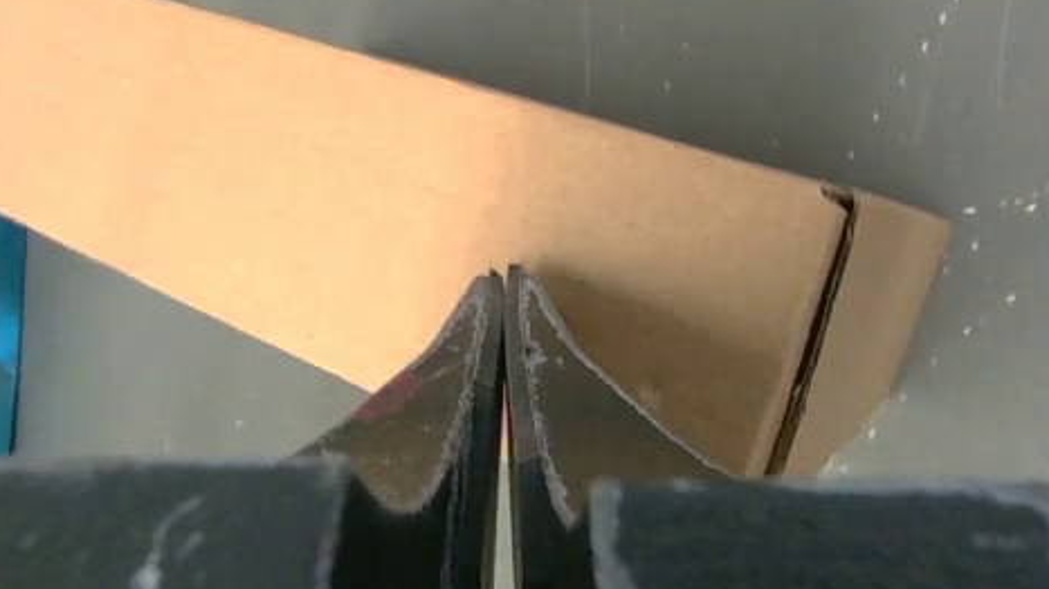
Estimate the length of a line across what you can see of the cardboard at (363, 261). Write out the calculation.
Actual span ≈ 5.9 cm
Edges: (333, 371), (417, 70)
Span in the image = √((417 - 333)² + (371 - 70)²) = 313 px
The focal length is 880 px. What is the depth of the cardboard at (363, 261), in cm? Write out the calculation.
Depth = focal length × actual span / span in the image = 880 × 5.9 / 313 = 16.6 cm
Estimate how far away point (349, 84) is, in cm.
17.8
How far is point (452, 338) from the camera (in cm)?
11.4
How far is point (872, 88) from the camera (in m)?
0.303
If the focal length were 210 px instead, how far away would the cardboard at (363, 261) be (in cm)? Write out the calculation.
Depth = focal length × actual span / span in the image = 210 × 5.9 / 313 = 4.0 cm
